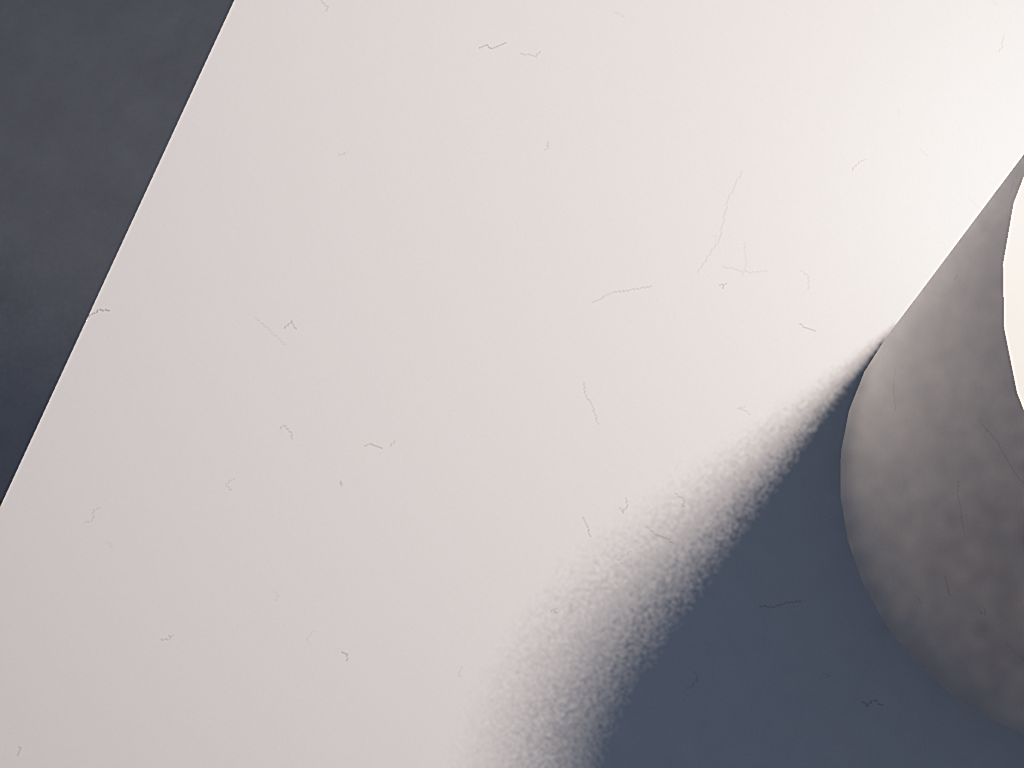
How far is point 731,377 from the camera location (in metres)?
0.220

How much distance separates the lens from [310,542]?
0.214 metres

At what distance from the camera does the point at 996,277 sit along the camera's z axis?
0.481 feet

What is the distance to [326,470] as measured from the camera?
217 mm

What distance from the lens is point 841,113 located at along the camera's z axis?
0.756 ft

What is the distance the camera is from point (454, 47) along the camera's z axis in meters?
0.233

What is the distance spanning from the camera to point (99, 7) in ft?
6.023

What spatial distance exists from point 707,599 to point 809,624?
1.4cm

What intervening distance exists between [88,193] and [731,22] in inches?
64.06

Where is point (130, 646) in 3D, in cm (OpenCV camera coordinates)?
(-5.0, 3.4, 21.1)

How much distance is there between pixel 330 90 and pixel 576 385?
5.6 cm

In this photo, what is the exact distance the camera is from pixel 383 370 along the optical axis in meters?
0.221

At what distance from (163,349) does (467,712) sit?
2.53 inches

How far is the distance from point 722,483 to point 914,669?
0.034 metres

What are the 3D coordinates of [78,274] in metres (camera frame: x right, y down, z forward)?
(-0.468, -0.118, 1.752)

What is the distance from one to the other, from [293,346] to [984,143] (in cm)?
10.1

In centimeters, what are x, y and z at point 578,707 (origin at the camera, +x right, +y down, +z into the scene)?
(0.9, 4.2, 20.9)

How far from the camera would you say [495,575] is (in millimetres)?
213
